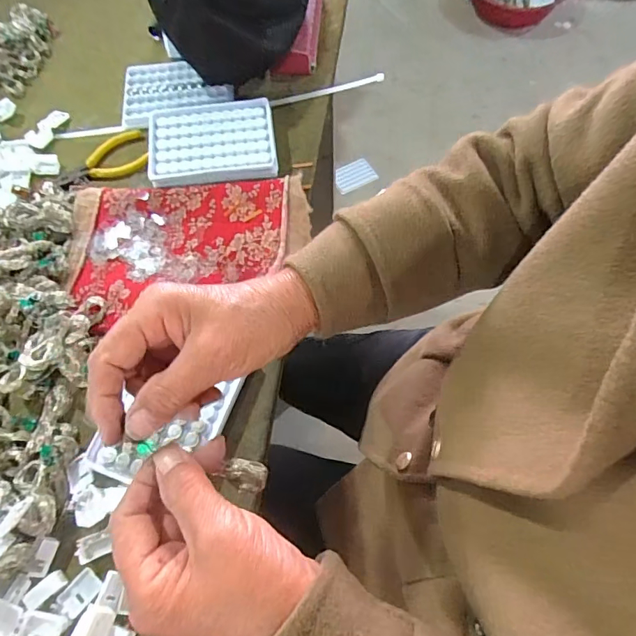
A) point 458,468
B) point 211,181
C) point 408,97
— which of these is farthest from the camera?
point 408,97

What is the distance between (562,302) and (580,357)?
28mm

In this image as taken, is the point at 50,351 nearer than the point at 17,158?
Yes

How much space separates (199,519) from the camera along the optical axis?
0.209 m

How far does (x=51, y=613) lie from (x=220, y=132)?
0.442m

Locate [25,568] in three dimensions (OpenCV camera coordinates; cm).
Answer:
(-21.2, 18.1, 32.6)

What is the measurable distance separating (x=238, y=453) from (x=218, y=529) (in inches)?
6.56

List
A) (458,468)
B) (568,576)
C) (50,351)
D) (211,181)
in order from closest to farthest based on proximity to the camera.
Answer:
(568,576), (458,468), (50,351), (211,181)

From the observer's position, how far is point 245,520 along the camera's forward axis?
0.700 feet

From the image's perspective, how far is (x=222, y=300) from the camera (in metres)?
0.246

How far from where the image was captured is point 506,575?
21.4 centimetres

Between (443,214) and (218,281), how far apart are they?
223mm

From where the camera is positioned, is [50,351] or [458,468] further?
[50,351]

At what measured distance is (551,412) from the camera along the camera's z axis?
22.0 cm

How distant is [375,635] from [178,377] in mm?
152

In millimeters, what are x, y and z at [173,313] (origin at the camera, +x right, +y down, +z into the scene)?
(-77, -2, 239)

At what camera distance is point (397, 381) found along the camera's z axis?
0.456 meters

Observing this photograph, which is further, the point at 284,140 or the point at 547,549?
the point at 284,140

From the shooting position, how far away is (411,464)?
1.221 feet

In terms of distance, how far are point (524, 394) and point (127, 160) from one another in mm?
472

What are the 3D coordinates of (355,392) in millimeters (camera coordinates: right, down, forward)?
(51, 101, 614)

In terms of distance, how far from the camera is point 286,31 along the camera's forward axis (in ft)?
1.636

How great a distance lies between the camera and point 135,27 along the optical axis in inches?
23.26
